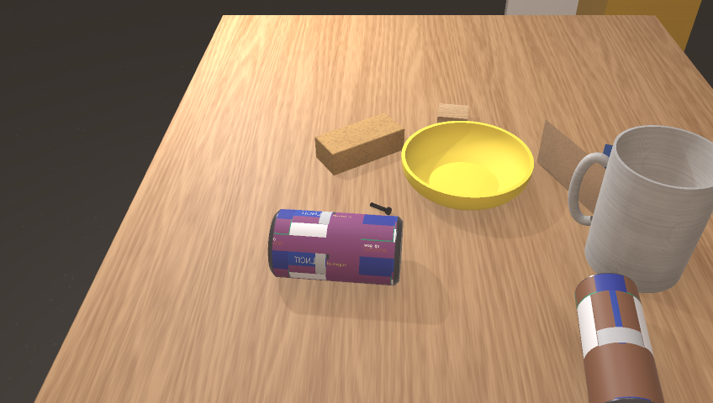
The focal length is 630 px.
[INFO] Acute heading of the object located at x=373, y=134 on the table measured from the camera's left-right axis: 31 deg
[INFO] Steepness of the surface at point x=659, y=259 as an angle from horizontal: 89 deg
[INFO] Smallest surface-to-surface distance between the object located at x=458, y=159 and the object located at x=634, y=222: 5 centimetres
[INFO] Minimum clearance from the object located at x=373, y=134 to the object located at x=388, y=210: 7 centimetres
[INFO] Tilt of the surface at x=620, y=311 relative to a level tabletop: 0 deg
